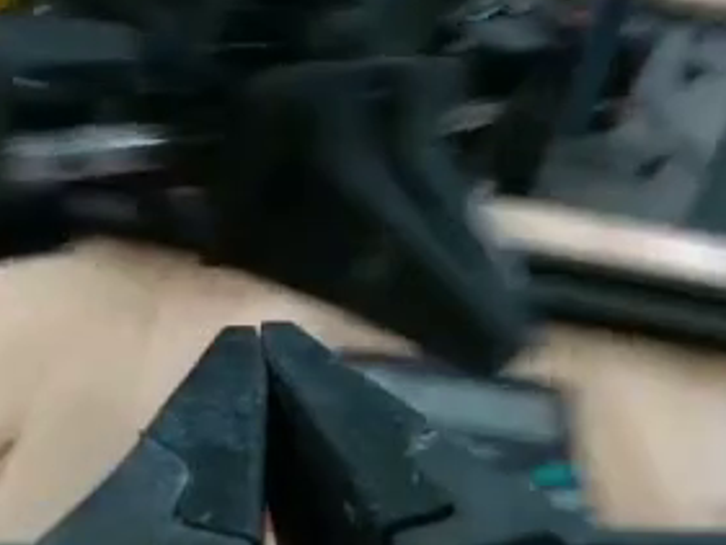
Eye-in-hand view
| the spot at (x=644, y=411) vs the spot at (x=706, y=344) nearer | The spot at (x=644, y=411) |
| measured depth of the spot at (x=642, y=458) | 18.5 inches |
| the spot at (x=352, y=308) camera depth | 7.9 inches |
